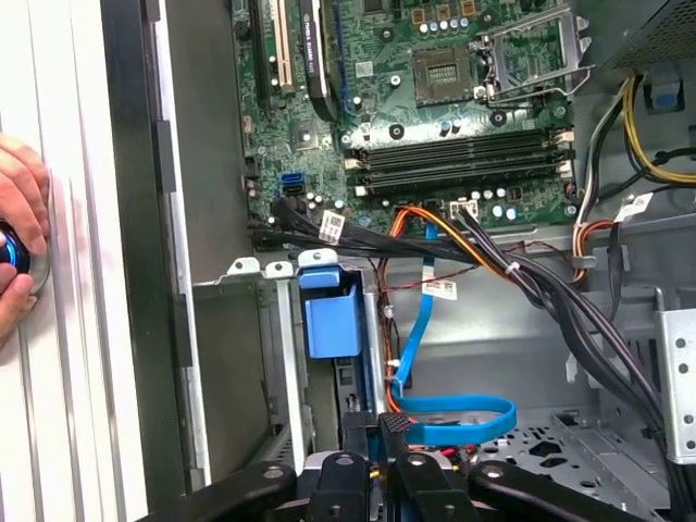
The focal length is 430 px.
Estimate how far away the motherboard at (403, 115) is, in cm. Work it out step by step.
Real size ~ 24.8 cm
Opposite edges: (243, 115), (571, 115)
Size in pixels = 571 - 243 = 328 px
Distance = focal length * real size / size in pixels = 430 * 24.8 / 328 = 32.5 cm
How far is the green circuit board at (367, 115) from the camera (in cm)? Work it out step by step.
Real size ~ 24.8 cm
Opposite edges: (243, 115), (571, 115)
Size in pixels = 571 - 243 = 328 px
Distance = focal length * real size / size in pixels = 430 * 24.8 / 328 = 32.5 cm
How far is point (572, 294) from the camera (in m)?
0.245
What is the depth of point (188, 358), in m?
0.187
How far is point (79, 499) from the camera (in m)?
0.379
